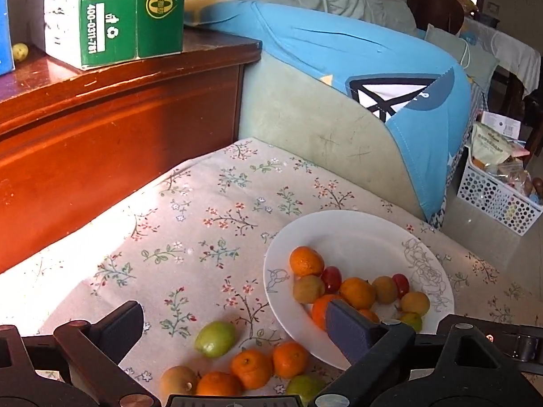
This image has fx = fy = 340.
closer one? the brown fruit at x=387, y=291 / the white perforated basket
The brown fruit.

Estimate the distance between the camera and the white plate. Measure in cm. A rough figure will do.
Approx. 35cm.

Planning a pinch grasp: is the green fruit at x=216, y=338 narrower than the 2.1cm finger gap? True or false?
False.

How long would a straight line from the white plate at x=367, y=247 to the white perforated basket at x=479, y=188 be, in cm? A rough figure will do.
Approx. 101cm.

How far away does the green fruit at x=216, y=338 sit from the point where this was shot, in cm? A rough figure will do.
Approx. 25cm.

